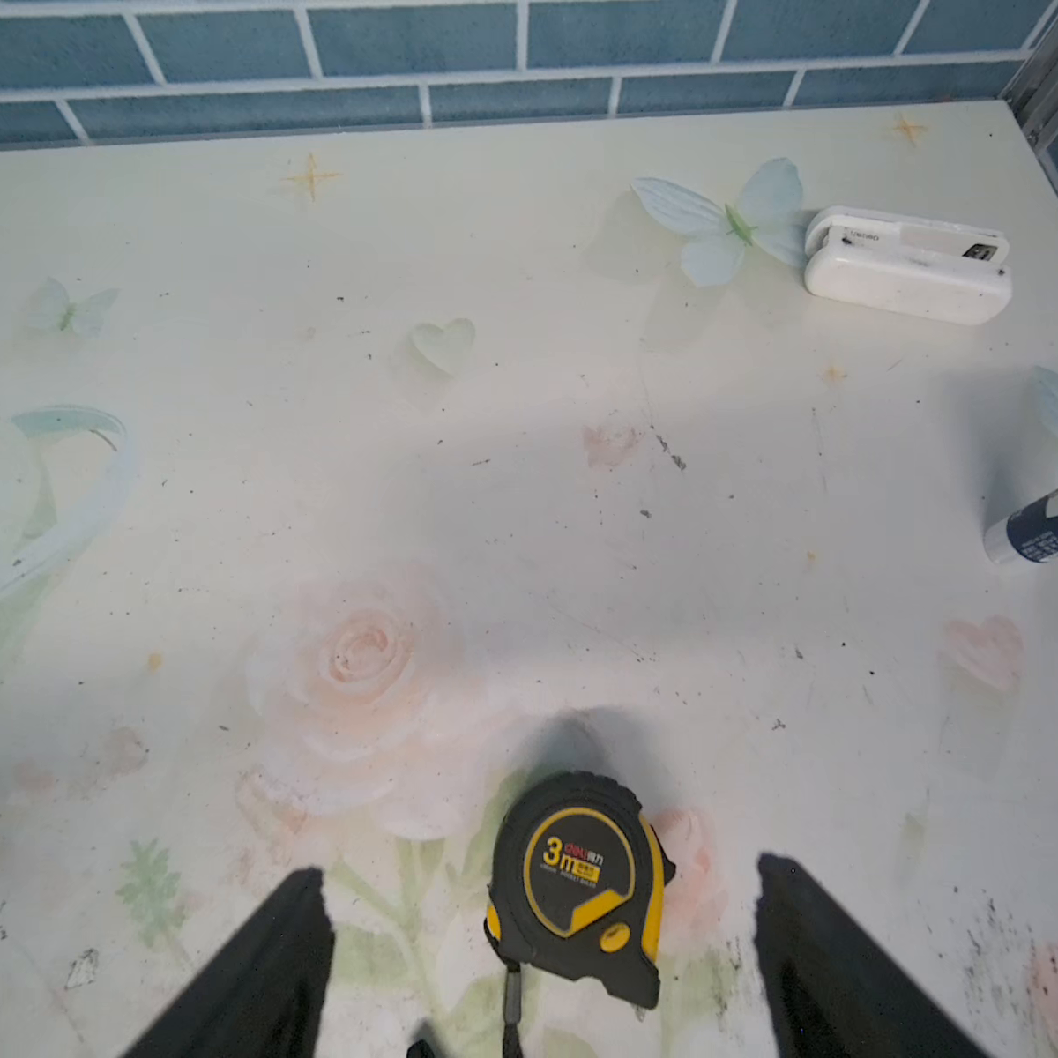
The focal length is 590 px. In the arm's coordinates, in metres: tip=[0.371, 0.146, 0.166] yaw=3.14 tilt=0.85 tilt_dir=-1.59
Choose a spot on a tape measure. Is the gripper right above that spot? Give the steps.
Tape measure: at (581, 868)
Where the gripper would land: (524, 846)
Error right in the picture ≈ 0.020 m
Error up in the picture ≈ -0.006 m
Picture right, in the arm's axes = (cos(yaw), sin(yaw)) = (cos(3.14), sin(3.14)) = (-1.000, 0.002)
Picture up, in the arm's axes = (-sin(yaw), cos(yaw)) = (-0.002, -1.000)
Move = error right · picture right + error up · picture up = 0.020 · (-1.000, 0.002) + (-0.006) · (-0.002, -1.000) = (-0.020, 0.006) m
Target = tip + move = (0.371, 0.146) + (-0.020, 0.006) = (0.351, 0.152) m
Length of the move = √((-0.020)² + 0.006²) = 0.021 m
Lined up (within 0.02 m)? 0.021 ≥ 0.02, so no
